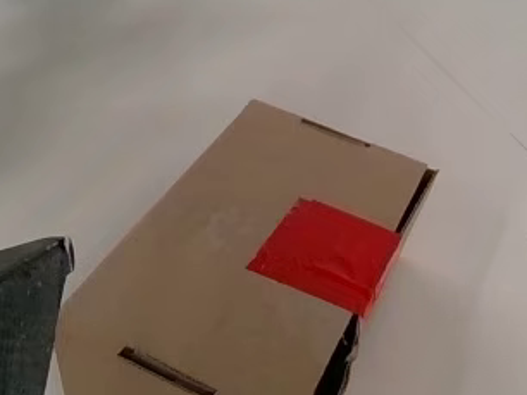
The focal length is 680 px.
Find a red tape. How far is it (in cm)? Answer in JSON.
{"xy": [324, 257], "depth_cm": 24.7}
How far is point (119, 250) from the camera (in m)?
0.240
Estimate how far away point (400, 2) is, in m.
0.521
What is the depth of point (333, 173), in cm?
28.5
